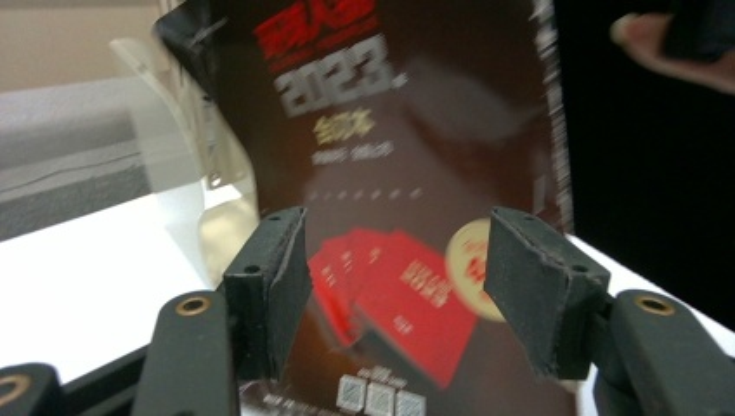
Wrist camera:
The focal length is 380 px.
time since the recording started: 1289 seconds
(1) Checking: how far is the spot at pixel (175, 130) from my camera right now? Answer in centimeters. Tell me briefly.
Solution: Maybe 21.2 cm.
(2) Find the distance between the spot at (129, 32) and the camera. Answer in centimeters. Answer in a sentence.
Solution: It's 126.2 cm away.
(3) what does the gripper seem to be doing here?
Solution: it looks like it's picking up or handling a flat item with a printed cover.
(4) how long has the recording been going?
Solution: it's been going for 1289 seconds.
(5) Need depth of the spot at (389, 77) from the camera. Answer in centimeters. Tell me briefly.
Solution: Around 17.4 cm.
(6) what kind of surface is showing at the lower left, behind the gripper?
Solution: it's a plain white surface, probably a tabletop.
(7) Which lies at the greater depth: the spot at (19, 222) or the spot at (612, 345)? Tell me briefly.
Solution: The spot at (19, 222).
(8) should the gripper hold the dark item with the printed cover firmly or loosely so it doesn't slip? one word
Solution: firmly
